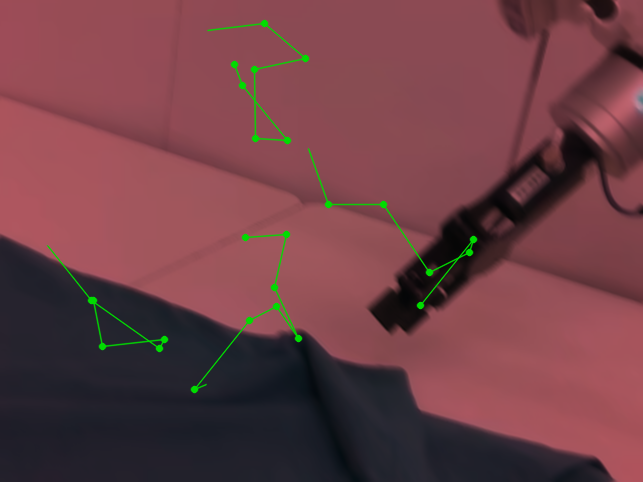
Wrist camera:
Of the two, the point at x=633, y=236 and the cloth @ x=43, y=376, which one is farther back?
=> point at x=633, y=236
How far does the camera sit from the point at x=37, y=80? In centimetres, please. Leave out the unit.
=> 100.6
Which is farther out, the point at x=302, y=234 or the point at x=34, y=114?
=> point at x=34, y=114
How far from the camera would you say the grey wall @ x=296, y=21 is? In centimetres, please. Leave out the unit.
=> 86.7
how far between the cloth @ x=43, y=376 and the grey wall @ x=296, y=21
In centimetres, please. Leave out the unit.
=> 50.5
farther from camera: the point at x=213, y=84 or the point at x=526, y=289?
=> point at x=213, y=84
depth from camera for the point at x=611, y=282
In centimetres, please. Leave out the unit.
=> 81.8
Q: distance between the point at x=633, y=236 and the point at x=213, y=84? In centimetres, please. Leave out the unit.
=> 44.6
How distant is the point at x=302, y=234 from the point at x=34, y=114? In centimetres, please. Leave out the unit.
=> 40.0
